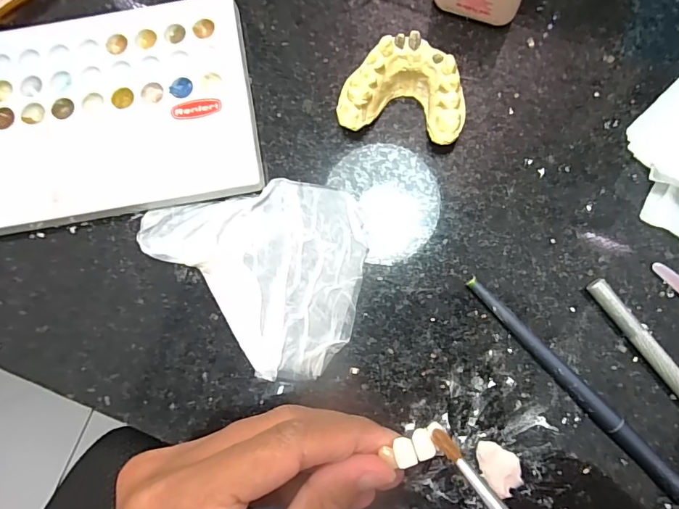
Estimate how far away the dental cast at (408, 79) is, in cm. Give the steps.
Edges: (336, 105), (465, 105)
Actual size ≈ 5.8 cm
Size in the image = 465 - 336 = 129 px
Focal length ≈ 440 px
Depth = focal length * actual size / size in the image = 440 * 5.8 / 129 = 19.8 cm
